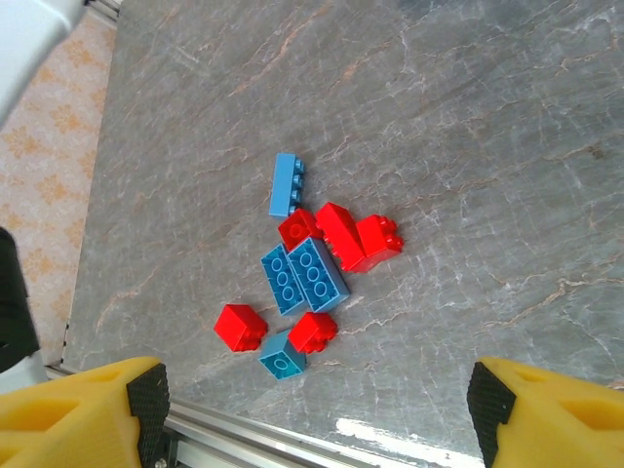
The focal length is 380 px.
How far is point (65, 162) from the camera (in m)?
0.73
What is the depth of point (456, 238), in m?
0.30
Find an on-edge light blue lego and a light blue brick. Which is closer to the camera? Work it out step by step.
On-edge light blue lego: at (322, 282), depth ≈ 34.1 cm
Light blue brick: at (289, 166), depth ≈ 37.9 cm
Compare the depths: 34.1 < 37.9
Closer to the camera: on-edge light blue lego
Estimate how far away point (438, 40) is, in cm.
34.2
